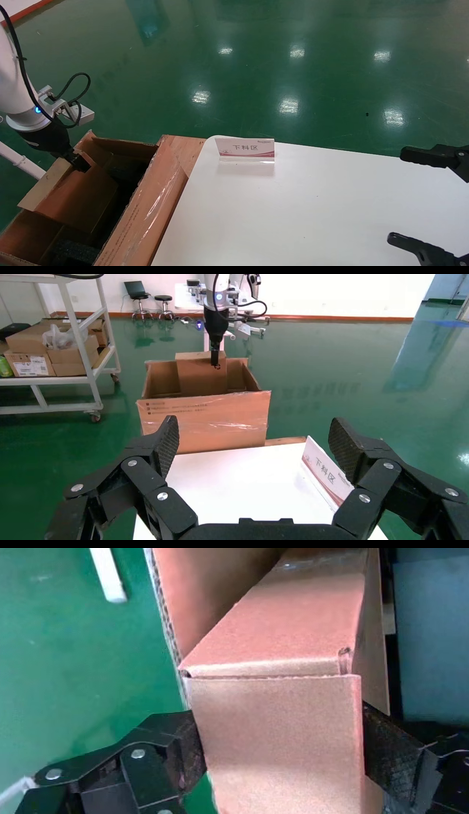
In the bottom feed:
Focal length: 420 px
The camera is separated from the surface at 462,627 by 0.358m.
In the real scene, the surface at 462,627 and the surface at 450,558 are separated by 0.063m, point to point.
The distance from the surface at 453,648 to the surface at 457,661 is 0.013m.
The camera sees the surface at 450,558 at a depth of 0.337m.
The z-distance from the camera to the surface at 453,648 is 0.370m.
A string stretched from the surface at 442,604 to the surface at 456,675 would measure 0.070m.
